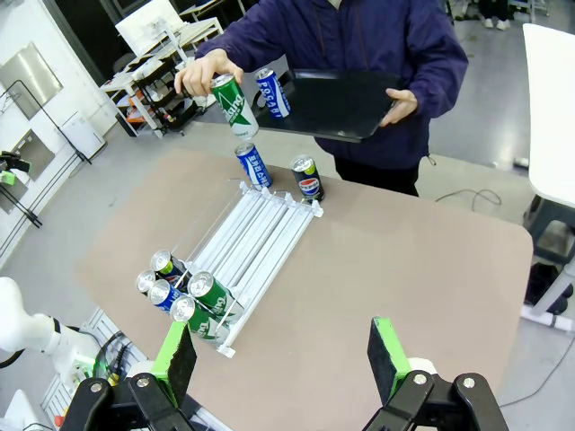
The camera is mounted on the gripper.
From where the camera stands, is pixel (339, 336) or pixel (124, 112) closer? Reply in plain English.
Comparing pixel (339, 336) and pixel (124, 112), the smaller distance from the camera belongs to pixel (339, 336).
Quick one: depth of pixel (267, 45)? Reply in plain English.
The camera sees pixel (267, 45) at a depth of 730 mm.
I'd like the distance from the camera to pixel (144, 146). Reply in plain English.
The image puts pixel (144, 146) at a depth of 3051 mm.
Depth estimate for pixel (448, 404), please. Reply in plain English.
The distance from the camera to pixel (448, 404) is 84 mm.
